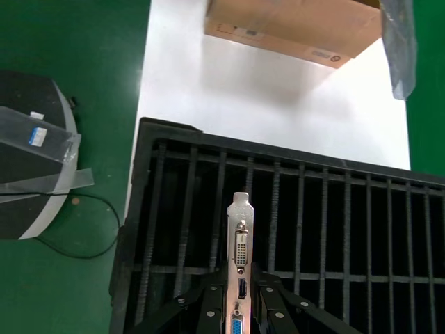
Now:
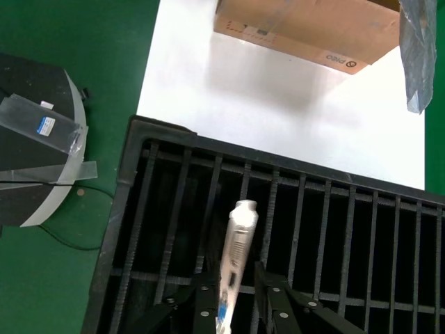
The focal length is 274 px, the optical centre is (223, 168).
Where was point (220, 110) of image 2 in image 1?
[216, 109]
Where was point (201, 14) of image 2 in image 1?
[191, 18]
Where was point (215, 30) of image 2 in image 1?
[205, 33]
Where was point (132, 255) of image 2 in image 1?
[150, 250]
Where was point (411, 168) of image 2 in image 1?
[398, 151]
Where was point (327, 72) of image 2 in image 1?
[314, 68]
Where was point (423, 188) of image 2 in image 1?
[409, 168]
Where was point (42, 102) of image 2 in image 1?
[32, 113]
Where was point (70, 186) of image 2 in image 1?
[66, 195]
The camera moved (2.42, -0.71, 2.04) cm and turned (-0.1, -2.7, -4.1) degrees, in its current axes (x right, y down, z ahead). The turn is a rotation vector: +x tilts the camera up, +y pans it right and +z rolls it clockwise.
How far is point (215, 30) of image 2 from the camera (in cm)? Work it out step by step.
Match in image 1: (205, 33)
Lens distortion: small
Without the rotation = (205, 33) rotated by (0.1, 2.7, 4.1) degrees = (228, 32)
Disparity in x = 228 - 215 = 13 px
Pixels from centre = 228 - 223 = 5 px
Depth = (focal length · move right - pixels from centre · move ahead) / disparity = (274 · 2.42 - 5 · 2.04) / 13 = (663.08 - 10.2) / 13 = 652.88 / 13 = 50.2 cm
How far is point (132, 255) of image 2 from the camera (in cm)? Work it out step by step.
Match in image 1: (150, 250)
Lens distortion: small
Without the rotation = (150, 250) rotated by (0.1, 2.7, 4.1) degrees = (158, 244)
Disparity in x = 158 - 132 = 26 px
Pixels from centre = 158 - 223 = -65 px
Depth = (focal length · move right - pixels from centre · move ahead) / disparity = (274 · 2.42 - (-65) · 2.04) / 26 = (663.08 - (-132.6)) / 26 = 795.68 / 26 = 30.6 cm
